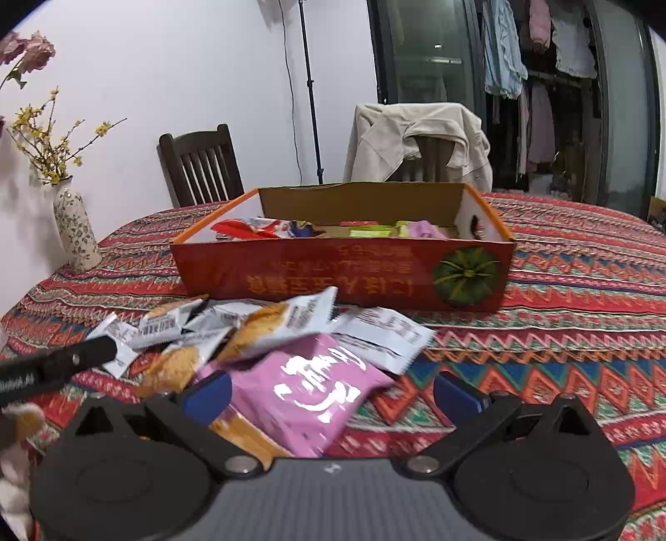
I need the depth offset of point <426, 98> relative to point <176, 94>, please. In centimeters, please.
=> 85.1
I need the depth offset of point <593, 321> relative to point <311, 410>, please. In centimeters, please.
=> 6.1
I need the depth offset of point <499, 346> relative to point <587, 401>, please. In centimeters, please.
=> 6.2
what is distance of point <442, 421> to the camera
In centimeters, please.
=> 17.0
What's the length of the vector from point <311, 410> to point <499, 346>? In centimeters, please.
=> 15.5
Next, the distance between point <587, 401> and point <426, 98>. In centimeters, please.
=> 206.4
